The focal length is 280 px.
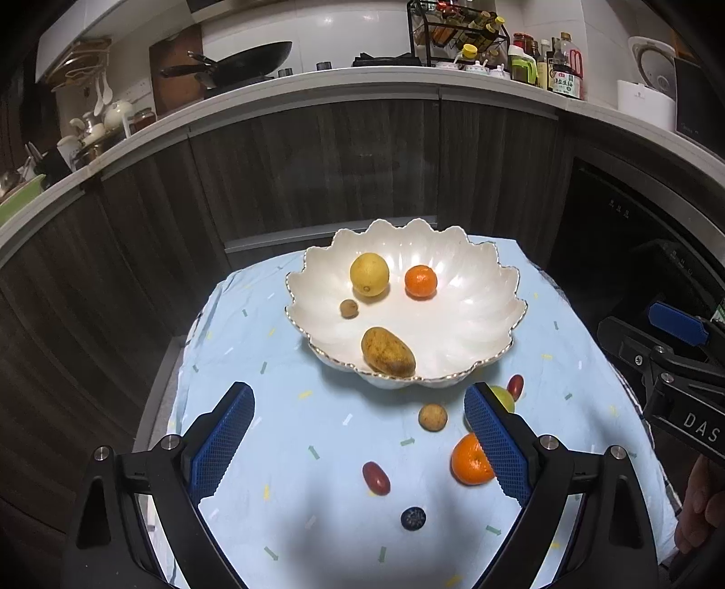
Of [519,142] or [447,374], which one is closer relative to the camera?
[447,374]

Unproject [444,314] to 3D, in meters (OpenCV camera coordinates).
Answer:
(0.111, 0.008, 0.350)

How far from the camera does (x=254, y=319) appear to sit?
1.225ft

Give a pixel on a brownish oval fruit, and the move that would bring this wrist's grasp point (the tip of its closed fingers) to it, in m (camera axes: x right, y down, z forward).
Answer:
[388,352], offset (0.027, 0.007, 0.127)

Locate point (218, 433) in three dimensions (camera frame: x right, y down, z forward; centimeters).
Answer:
(-4.4, 3.9, 7.3)

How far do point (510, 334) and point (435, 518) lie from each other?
0.187 meters

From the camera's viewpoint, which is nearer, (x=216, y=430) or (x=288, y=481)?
(x=216, y=430)

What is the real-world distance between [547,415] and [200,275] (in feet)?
2.880

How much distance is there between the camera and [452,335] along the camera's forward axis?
1.063ft

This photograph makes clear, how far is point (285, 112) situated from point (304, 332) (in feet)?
1.641

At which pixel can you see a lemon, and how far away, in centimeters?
[369, 274], 35.0 centimeters

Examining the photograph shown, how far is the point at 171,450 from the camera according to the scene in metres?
0.060

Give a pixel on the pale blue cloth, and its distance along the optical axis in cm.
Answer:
(290, 435), 25.0 cm

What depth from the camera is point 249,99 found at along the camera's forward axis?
0.428m

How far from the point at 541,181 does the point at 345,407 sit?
0.769m

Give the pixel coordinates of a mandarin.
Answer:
(421, 282)

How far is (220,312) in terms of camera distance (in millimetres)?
387

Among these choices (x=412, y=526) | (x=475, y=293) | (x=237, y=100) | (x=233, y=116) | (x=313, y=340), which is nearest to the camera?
(x=412, y=526)

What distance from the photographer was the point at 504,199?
0.645m

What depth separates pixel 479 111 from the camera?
0.485 m

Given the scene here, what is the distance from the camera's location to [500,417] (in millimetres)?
80
